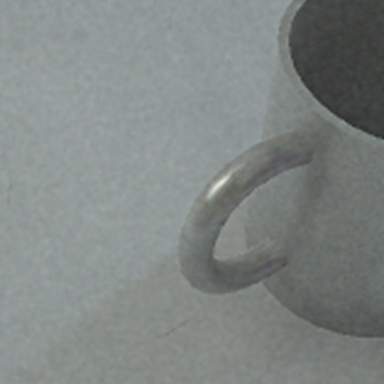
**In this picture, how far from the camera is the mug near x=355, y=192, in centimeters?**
Close to 26.4 centimeters.

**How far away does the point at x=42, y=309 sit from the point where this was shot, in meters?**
It's roughly 0.314 meters from the lens.

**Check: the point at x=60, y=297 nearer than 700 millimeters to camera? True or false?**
True

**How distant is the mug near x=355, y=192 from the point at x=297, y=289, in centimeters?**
approx 5.5 centimeters

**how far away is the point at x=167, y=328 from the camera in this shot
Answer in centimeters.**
I'd estimate 31.2 centimeters.

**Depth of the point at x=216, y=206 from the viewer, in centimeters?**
Estimated at 25.8 centimeters.

